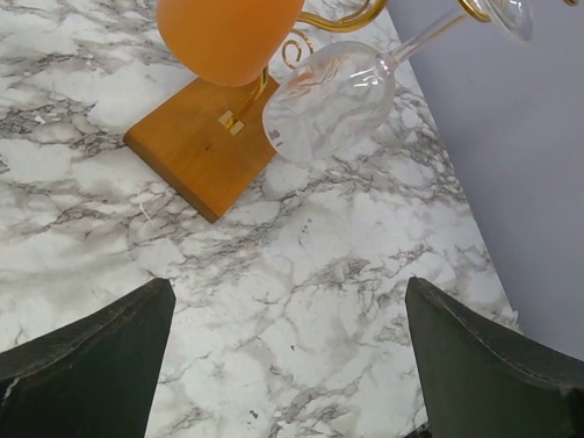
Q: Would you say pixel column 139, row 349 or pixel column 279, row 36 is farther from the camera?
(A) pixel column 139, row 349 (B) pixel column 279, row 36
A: B
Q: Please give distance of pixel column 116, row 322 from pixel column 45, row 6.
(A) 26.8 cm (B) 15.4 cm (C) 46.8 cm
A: C
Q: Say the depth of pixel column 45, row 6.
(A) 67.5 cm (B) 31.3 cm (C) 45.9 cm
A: C
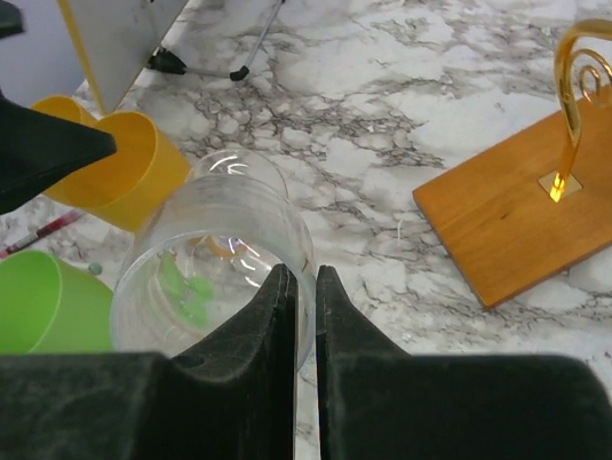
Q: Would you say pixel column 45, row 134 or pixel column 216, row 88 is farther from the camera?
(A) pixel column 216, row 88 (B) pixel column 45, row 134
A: A
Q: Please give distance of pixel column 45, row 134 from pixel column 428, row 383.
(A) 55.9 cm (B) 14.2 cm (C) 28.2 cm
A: C
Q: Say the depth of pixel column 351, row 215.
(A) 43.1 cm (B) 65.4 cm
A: A
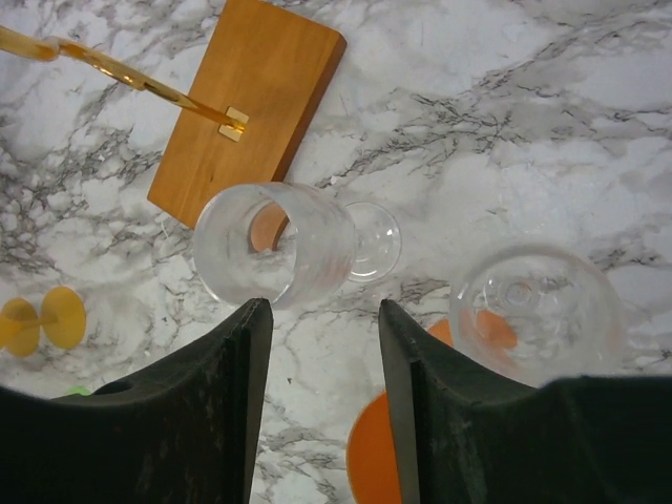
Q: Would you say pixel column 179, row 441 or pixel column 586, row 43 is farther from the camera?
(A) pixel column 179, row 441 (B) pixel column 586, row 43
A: B
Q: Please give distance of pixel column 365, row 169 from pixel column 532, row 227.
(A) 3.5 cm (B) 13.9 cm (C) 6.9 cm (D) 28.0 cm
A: B
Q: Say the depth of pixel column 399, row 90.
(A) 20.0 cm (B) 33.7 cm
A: B
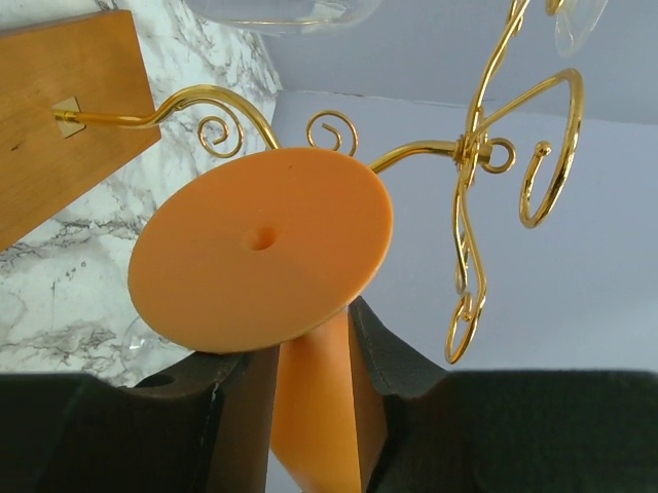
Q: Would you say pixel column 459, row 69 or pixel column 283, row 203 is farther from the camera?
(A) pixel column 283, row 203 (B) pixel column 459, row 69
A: B
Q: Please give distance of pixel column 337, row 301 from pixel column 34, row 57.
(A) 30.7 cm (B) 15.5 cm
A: A
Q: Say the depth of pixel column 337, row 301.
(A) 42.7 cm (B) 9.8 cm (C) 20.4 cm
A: B
